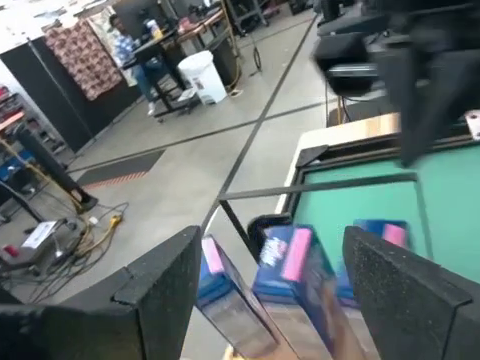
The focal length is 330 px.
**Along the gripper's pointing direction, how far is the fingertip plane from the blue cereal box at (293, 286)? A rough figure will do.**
11 cm

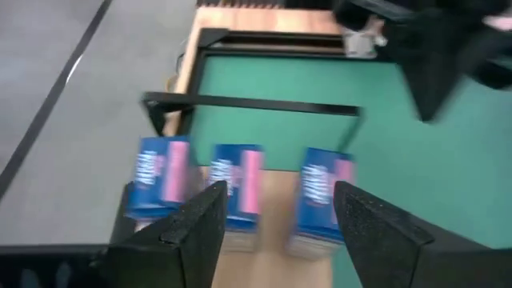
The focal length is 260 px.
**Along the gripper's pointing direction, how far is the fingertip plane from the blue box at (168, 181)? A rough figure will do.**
9 cm

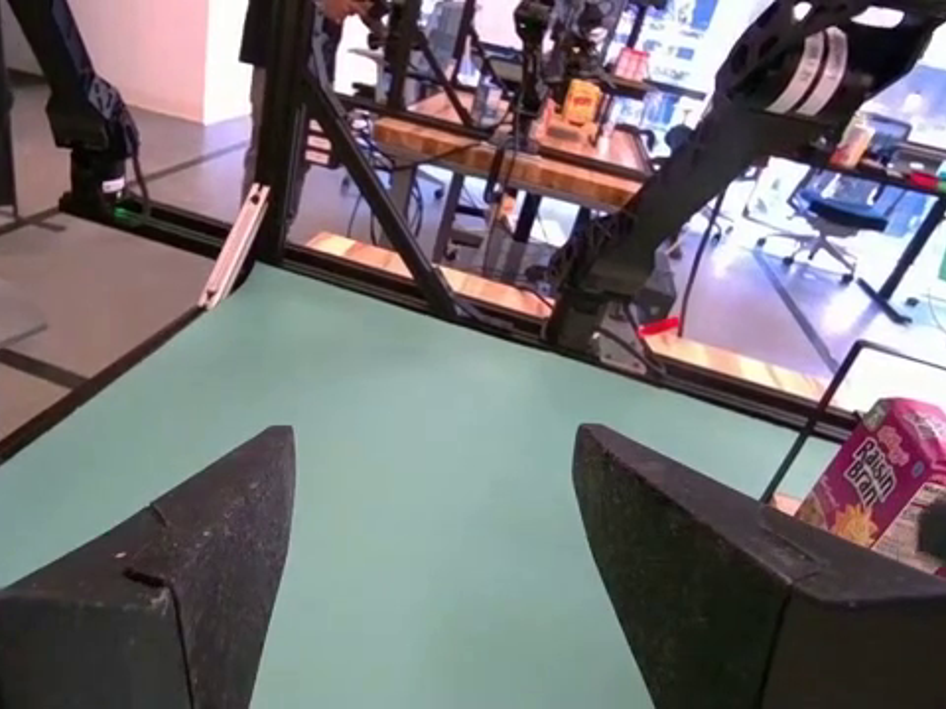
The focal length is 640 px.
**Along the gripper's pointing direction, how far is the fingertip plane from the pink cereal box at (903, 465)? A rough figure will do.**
22 cm

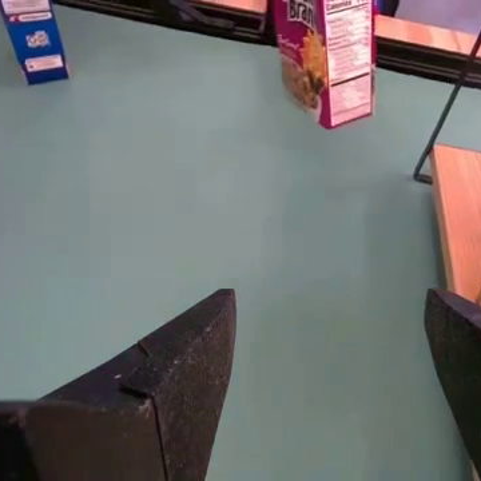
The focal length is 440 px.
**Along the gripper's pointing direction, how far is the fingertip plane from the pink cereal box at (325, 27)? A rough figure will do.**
21 cm

